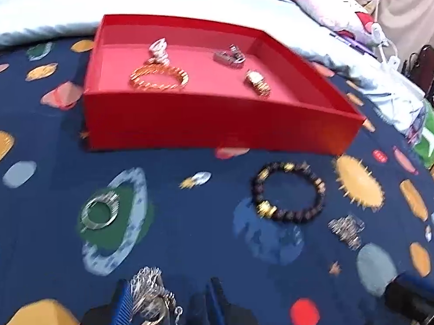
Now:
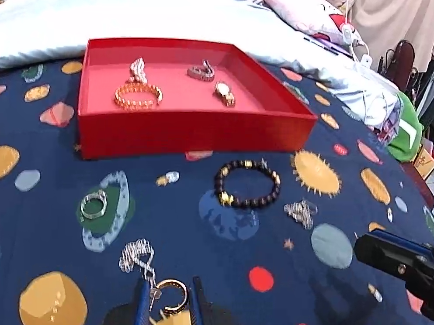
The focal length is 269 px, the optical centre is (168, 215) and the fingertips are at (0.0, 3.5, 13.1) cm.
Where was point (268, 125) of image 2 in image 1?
[309, 122]
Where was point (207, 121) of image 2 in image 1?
[239, 112]
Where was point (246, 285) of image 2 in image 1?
[288, 323]
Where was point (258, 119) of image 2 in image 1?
[298, 114]
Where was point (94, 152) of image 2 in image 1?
[104, 141]
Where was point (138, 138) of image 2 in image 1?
[159, 127]
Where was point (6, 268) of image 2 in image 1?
out of view
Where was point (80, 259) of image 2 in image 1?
[79, 285]
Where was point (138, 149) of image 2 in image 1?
[158, 141]
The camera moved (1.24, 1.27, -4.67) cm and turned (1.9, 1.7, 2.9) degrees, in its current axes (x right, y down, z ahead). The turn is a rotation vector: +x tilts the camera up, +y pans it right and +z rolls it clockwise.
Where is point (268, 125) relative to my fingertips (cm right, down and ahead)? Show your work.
In image 1: (309, 122)
Lens distortion: too large to triangulate
Estimated depth ≈ 24.2 cm
Right of the camera ≈ 9.9 cm
Down from the camera ≈ -8.9 cm
From the fingertips = (right, down, depth) − fingertips = (9.9, -8.9, 24.2) − (0.0, 3.5, 13.1) = (9.9, -12.4, 11.1) cm
Would closing now pinch that exact spot? no
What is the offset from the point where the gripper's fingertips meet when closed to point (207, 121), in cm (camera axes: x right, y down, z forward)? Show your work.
In image 1: (239, 112)
Lens distortion: too large to triangulate
Estimated depth ≈ 22.7 cm
Right of the camera ≈ 3.5 cm
Down from the camera ≈ -8.3 cm
From the fingertips = (right, down, depth) − fingertips = (3.5, -8.3, 22.7) − (0.0, 3.5, 13.1) = (3.5, -11.8, 9.6) cm
Would closing now pinch that exact spot? no
